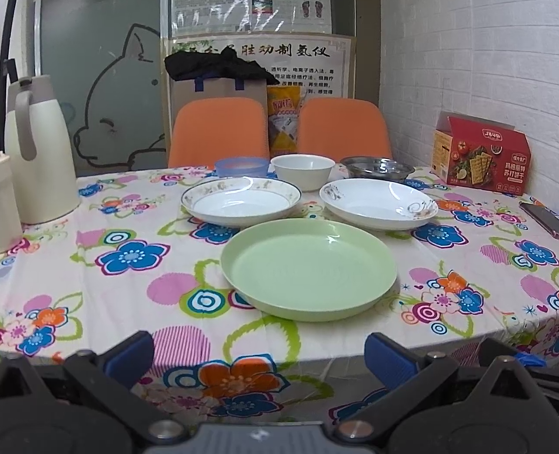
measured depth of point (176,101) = 52.7 in.
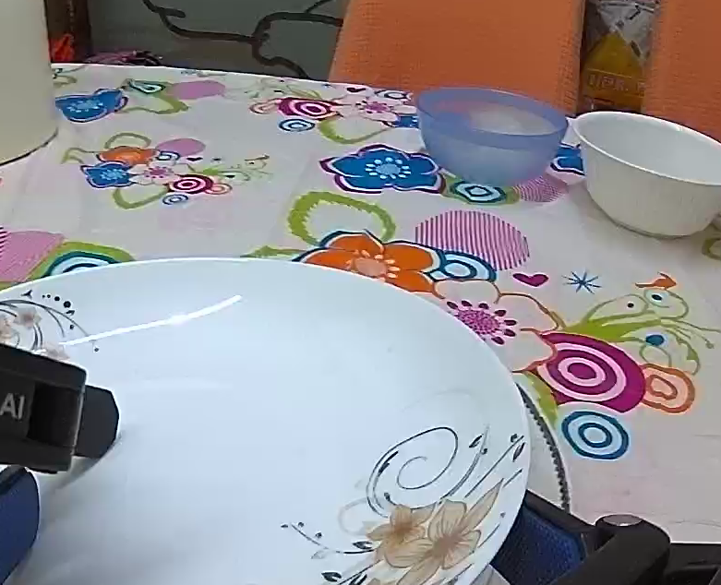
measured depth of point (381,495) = 5.8 in.
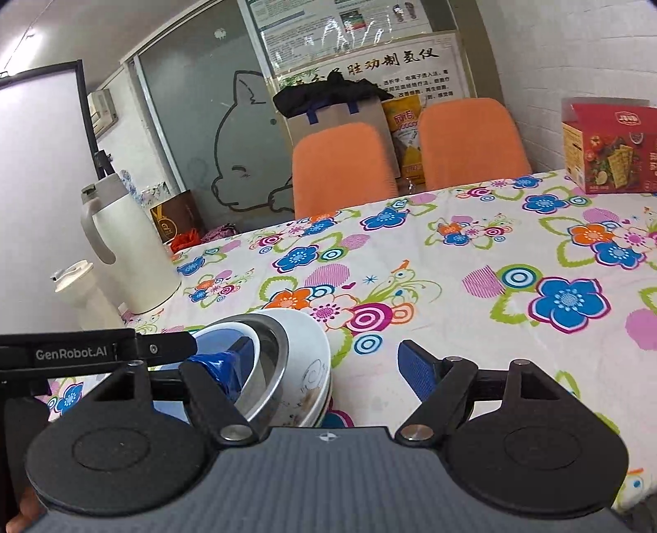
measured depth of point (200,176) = 67.6 in.
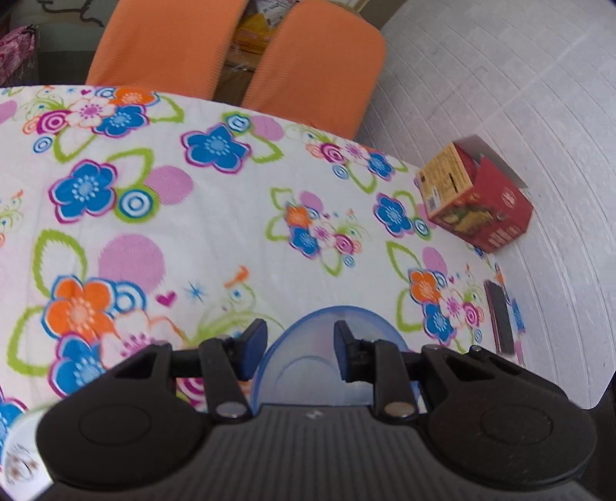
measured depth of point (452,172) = 18.1 in.
